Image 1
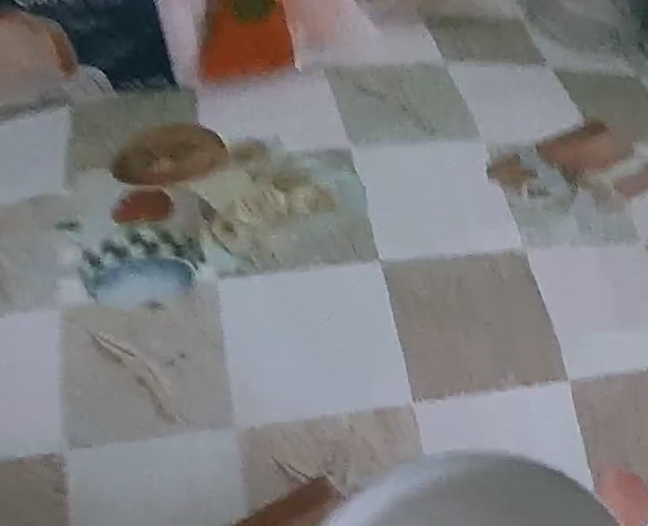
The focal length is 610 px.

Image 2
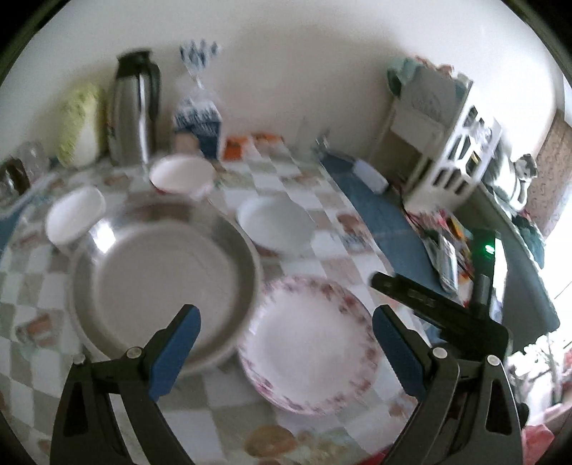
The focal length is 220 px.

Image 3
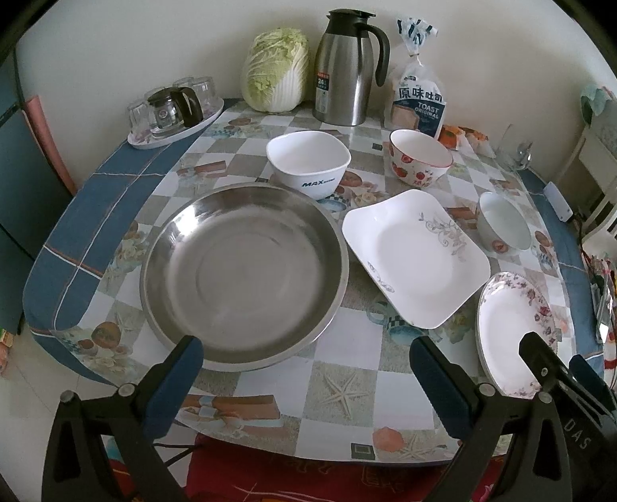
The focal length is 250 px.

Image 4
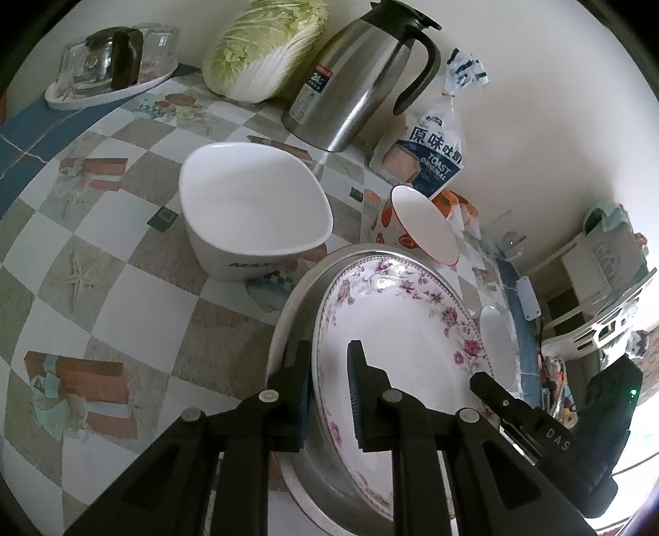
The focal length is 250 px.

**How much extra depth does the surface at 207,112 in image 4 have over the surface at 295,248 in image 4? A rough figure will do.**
11 cm

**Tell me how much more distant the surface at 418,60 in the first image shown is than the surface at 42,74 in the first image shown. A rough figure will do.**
5 cm

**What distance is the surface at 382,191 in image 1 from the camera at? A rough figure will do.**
27 cm

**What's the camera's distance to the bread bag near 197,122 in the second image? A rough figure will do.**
39 cm

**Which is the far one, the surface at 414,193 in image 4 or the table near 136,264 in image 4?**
the surface at 414,193 in image 4

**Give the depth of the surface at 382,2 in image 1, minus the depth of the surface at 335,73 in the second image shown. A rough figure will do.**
-15 cm

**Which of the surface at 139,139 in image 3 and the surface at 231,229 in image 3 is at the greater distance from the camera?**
the surface at 139,139 in image 3

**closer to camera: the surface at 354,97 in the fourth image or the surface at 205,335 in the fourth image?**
the surface at 205,335 in the fourth image

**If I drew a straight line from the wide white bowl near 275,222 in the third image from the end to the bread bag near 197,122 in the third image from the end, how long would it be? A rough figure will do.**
29 cm

